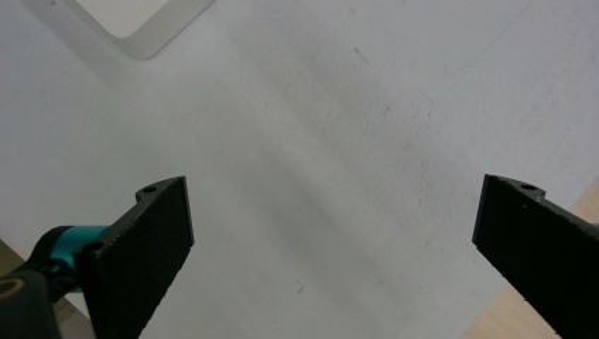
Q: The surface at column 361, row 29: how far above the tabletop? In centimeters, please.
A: About 0.0 cm
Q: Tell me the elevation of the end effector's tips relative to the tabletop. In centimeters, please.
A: About 8.6 cm
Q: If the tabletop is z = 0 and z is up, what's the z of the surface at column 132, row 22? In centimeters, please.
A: About 2.9 cm
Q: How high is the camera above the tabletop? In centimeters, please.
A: About 19.7 cm
